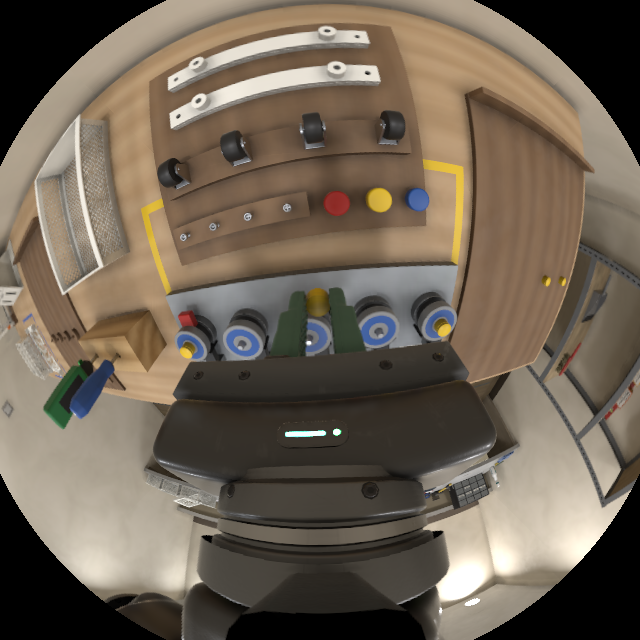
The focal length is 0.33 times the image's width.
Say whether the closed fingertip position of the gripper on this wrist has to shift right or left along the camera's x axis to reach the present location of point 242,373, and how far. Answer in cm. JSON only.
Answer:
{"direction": "left", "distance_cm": 2.7}

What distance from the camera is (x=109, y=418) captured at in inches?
44.13

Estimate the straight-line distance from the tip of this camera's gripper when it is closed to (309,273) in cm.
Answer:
7.9

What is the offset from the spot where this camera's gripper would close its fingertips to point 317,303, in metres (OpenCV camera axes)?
(0.000, 0.003, -0.012)

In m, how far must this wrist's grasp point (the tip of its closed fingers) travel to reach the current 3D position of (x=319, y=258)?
0.094

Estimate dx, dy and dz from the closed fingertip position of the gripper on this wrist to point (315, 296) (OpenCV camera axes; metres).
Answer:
(-0.002, -0.002, -0.013)

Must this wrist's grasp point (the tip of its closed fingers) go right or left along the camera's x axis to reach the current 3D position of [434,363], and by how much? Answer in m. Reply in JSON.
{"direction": "right", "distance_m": 0.042}

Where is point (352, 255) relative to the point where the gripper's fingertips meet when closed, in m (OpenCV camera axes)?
(0.039, -0.060, 0.074)

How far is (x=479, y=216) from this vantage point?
19.4 centimetres

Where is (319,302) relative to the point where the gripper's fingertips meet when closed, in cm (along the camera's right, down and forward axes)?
(0.1, 0.2, -1.2)

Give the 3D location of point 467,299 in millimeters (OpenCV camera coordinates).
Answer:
(215, -30, 260)

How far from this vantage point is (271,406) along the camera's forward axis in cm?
6.0

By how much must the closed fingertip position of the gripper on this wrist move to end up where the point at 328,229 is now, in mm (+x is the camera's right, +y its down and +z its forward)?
(11, -81, 49)

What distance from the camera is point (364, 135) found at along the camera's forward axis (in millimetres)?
146

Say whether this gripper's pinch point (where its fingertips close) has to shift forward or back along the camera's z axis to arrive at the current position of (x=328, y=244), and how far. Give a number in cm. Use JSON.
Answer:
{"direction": "forward", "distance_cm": 6.7}

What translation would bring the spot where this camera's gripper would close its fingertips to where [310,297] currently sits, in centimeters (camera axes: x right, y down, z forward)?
(-0.5, -0.1, -1.2)

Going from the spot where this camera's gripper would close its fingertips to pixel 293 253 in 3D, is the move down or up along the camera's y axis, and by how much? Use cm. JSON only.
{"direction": "up", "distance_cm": 6.1}

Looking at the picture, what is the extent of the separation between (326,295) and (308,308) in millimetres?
16

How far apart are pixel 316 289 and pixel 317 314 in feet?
0.061

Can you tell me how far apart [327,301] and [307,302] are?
0.014 meters
